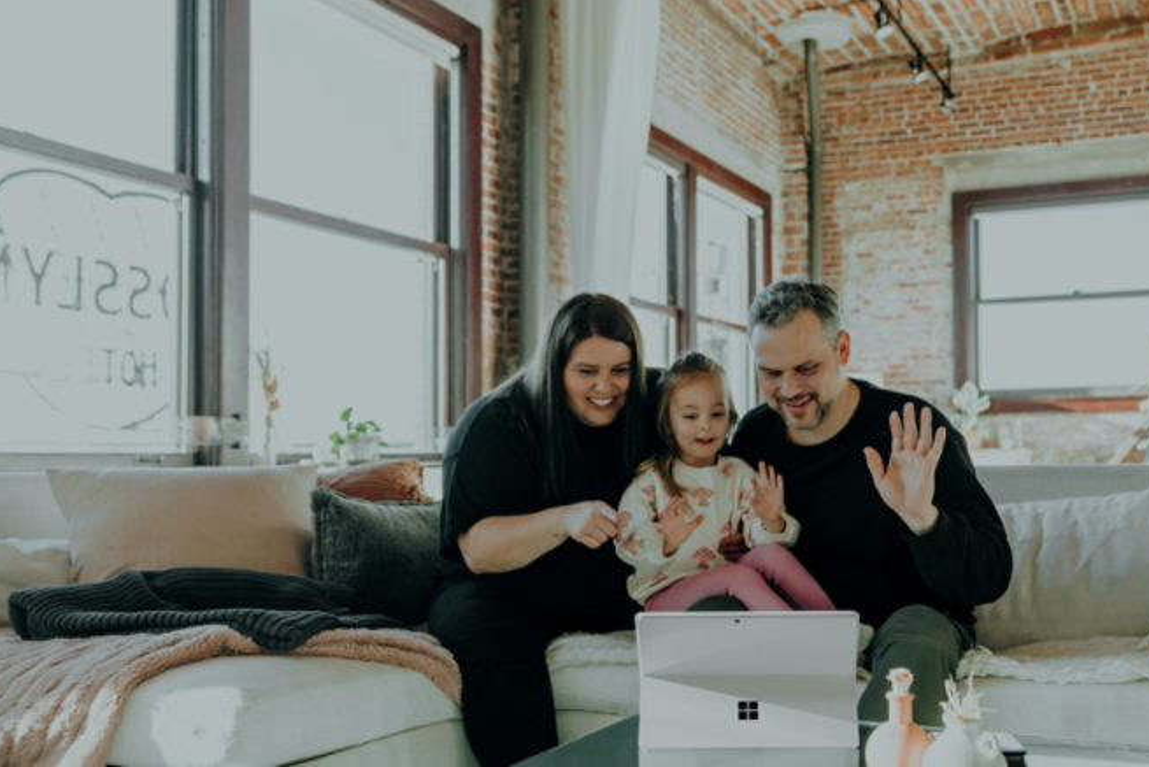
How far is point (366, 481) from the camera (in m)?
3.383
